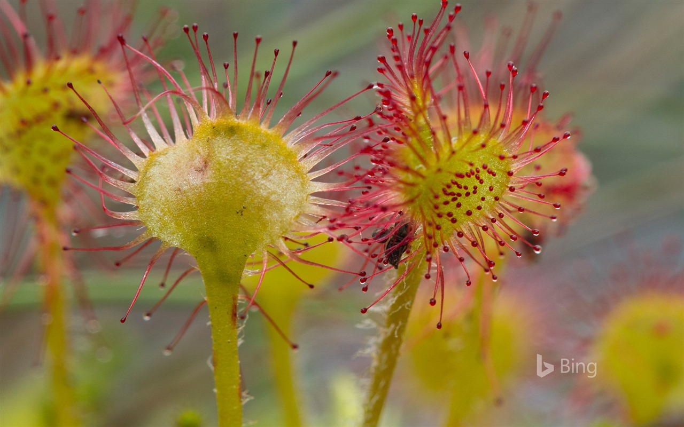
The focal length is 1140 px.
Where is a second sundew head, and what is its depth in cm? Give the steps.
Pixel: (226, 164)
Opposite edges: (56, 128), (346, 183)
Size in pixels = sqrt((346 - 56)^2 + (183 - 128)^2) = 295 px
Real size: about 1.4 cm
Distance from the camera = focal length * real size / size in pixels = 1140 * 1.4 / 295 = 5.4 cm
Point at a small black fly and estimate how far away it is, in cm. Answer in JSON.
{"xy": [394, 243], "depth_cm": 5.4}
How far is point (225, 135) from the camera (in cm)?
5.3
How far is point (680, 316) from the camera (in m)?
0.077
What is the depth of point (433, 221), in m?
0.054
